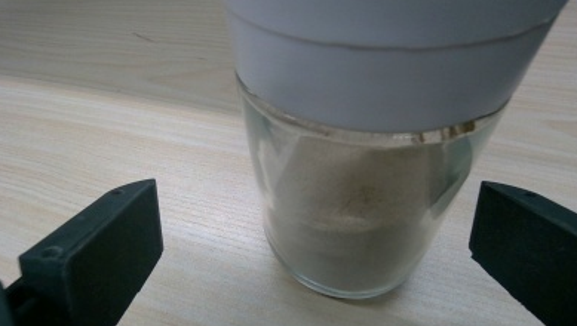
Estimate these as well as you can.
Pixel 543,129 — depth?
~0.204 metres.
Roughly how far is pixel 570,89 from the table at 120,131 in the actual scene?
~0.316 metres.
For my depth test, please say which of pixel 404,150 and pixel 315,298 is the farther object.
Pixel 315,298.
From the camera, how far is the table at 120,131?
~0.219 metres.
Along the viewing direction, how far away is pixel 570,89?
~0.230 metres.
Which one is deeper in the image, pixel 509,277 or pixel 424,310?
Pixel 424,310.
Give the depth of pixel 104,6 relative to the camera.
~0.365 metres.
